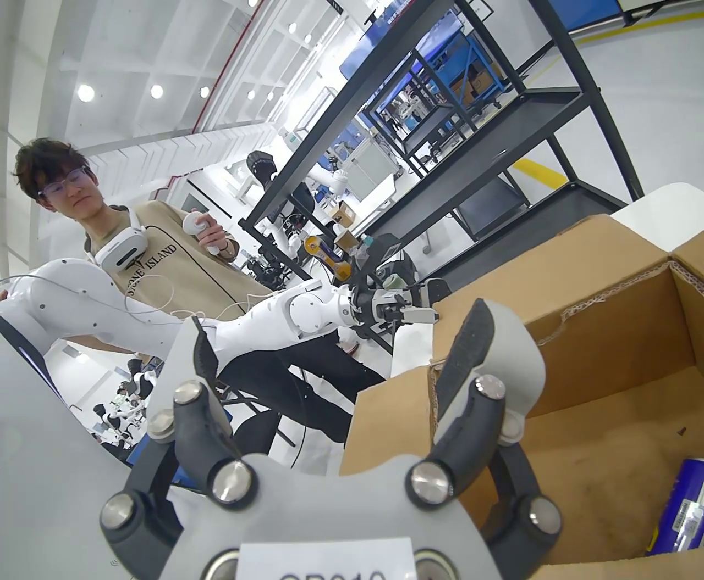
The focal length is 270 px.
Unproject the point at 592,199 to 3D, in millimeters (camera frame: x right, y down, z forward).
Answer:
(720, -247, 719)

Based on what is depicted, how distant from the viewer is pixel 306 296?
48.9cm

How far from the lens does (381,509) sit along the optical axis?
54mm

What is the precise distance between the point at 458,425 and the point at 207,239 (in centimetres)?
86.7

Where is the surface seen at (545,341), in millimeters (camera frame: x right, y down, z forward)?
(200, 56, 254)

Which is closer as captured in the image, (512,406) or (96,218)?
(512,406)

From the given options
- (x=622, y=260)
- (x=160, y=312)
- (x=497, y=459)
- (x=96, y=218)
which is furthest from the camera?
(x=96, y=218)

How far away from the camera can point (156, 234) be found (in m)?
0.752

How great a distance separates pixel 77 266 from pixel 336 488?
19.48 inches

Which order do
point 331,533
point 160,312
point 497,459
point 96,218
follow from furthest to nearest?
point 96,218
point 160,312
point 497,459
point 331,533

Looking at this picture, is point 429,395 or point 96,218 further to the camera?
point 96,218

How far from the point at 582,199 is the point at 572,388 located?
2.473 ft

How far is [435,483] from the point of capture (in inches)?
2.17

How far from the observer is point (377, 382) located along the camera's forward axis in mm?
1059

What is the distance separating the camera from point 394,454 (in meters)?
0.261

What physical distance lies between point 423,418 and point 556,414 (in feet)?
0.590

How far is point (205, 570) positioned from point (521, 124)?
31.22 inches

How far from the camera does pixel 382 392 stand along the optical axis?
33.6 centimetres

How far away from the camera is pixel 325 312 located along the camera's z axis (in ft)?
1.565

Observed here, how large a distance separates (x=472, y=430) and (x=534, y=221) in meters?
1.011

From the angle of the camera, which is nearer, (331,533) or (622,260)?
(331,533)

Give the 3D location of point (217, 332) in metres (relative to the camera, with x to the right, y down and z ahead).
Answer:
(-0.267, 0.101, 0.570)

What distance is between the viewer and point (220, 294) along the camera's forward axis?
0.773 m
